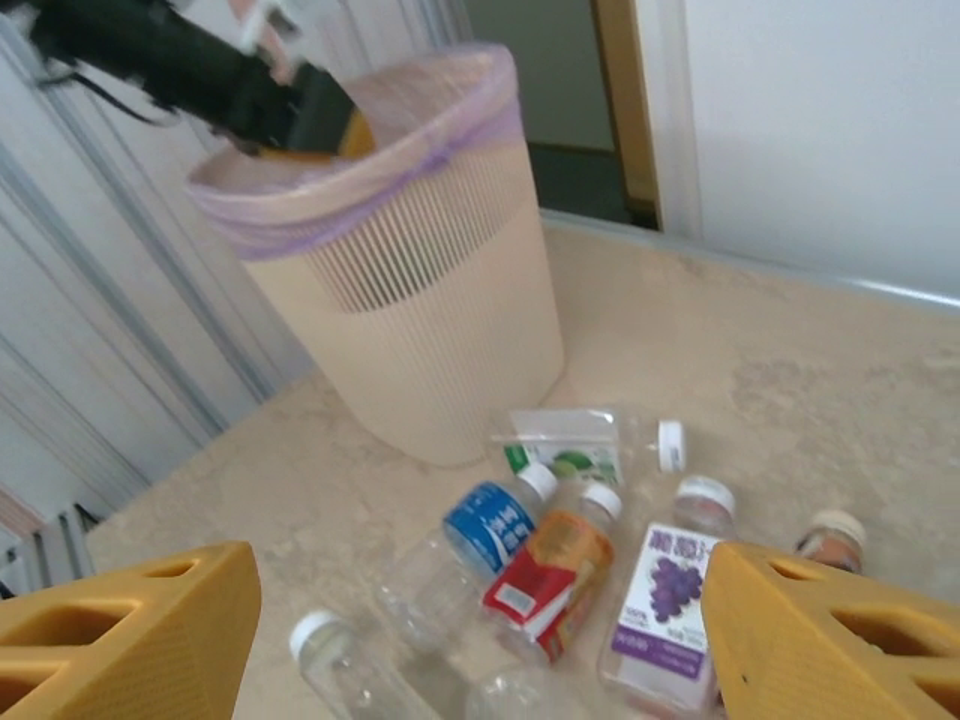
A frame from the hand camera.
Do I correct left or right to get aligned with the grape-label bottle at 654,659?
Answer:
The grape-label bottle at 654,659? right.
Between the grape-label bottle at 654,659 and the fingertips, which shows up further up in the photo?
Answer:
In the photo, the fingertips appear further up.
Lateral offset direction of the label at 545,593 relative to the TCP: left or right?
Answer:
Right, as far as I can tell.
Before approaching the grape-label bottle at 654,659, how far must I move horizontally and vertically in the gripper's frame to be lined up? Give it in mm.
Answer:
It's 101 mm to the right and 240 mm down.
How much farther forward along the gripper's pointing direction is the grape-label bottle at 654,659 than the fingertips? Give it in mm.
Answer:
The grape-label bottle at 654,659: 159 mm.
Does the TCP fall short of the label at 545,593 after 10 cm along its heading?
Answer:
Yep.
